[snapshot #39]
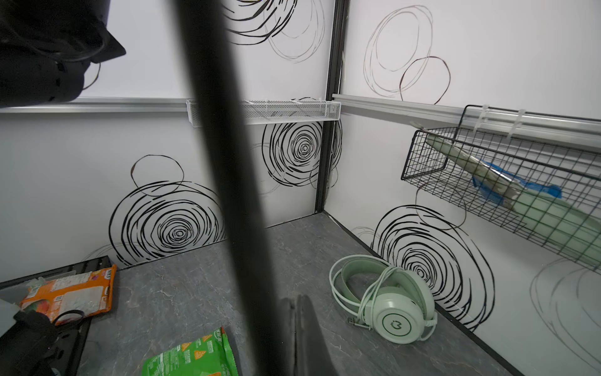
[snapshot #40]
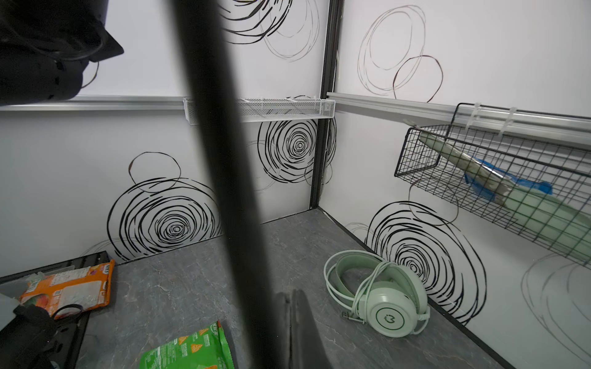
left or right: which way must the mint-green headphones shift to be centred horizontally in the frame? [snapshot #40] left
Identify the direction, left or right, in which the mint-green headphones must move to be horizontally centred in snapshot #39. left
